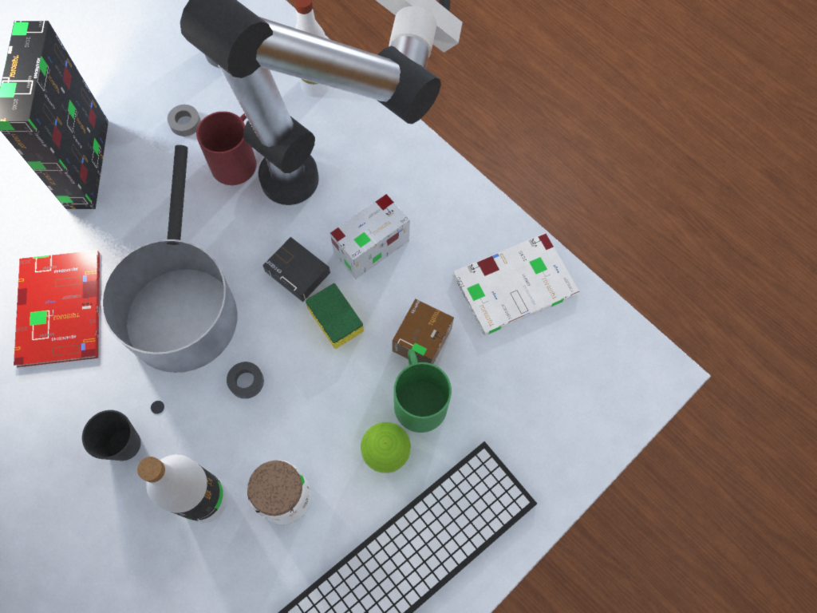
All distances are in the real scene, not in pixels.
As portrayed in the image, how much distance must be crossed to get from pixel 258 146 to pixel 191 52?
39.5 cm

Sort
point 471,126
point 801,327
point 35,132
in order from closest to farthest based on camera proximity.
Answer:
1. point 35,132
2. point 801,327
3. point 471,126

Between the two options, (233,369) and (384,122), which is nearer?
(233,369)

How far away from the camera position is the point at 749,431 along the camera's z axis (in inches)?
86.63

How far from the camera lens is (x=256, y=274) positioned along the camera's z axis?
1402mm

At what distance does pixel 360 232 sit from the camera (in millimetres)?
1342

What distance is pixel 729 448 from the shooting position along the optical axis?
2.182 m

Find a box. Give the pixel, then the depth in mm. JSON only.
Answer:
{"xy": [52, 115], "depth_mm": 1263}

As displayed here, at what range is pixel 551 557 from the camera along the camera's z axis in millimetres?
2072

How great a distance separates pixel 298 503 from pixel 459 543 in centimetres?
26.4

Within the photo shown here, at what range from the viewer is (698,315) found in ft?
7.621

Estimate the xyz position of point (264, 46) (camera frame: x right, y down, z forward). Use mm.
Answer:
(-194, -349, 1050)

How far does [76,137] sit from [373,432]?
2.390 feet

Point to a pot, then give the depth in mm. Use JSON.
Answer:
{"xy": [171, 296], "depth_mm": 1381}

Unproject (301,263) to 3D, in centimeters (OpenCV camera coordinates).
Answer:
(-18.8, -7.5, 137.9)

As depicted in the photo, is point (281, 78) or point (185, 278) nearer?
point (185, 278)

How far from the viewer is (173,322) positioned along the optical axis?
1.364 meters

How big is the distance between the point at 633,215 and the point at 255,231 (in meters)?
1.415

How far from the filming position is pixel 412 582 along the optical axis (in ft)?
3.951
